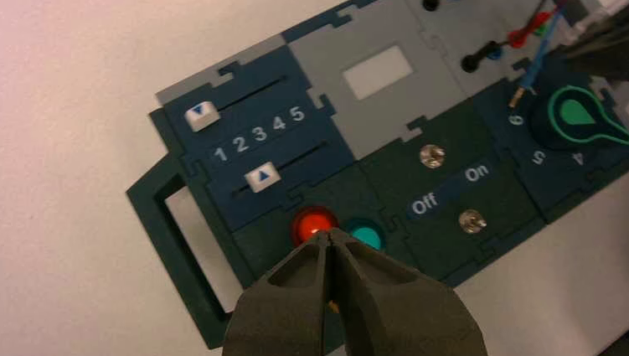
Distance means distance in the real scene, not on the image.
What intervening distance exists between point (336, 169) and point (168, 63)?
204 millimetres

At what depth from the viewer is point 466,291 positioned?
1.113 ft

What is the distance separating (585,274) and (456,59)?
0.825ft

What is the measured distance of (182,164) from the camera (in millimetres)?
242

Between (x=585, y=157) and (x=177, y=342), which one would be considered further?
(x=177, y=342)

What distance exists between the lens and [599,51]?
20.0 centimetres

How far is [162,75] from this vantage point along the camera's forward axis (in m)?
0.34

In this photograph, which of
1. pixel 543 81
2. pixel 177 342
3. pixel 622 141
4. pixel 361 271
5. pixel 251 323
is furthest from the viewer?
pixel 177 342

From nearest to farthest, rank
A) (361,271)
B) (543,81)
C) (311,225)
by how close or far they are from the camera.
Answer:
1. (361,271)
2. (311,225)
3. (543,81)

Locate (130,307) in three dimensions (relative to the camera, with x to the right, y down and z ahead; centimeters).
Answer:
(-15.9, 11.2, 30.6)

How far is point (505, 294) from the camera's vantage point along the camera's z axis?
13.49 inches

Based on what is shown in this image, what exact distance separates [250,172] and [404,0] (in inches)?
6.96

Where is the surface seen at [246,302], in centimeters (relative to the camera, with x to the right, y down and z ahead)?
(-1.5, 2.8, 7.9)

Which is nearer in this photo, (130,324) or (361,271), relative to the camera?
(361,271)

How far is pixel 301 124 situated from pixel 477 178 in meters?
0.13

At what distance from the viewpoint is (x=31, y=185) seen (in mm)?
311

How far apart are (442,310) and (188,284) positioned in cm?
19.4

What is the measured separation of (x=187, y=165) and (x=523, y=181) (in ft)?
0.79

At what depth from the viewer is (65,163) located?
31.7 centimetres

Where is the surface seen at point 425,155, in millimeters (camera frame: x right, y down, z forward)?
(80, -16, 262)

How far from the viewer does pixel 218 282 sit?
311mm

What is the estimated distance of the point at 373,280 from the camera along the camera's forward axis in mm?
93
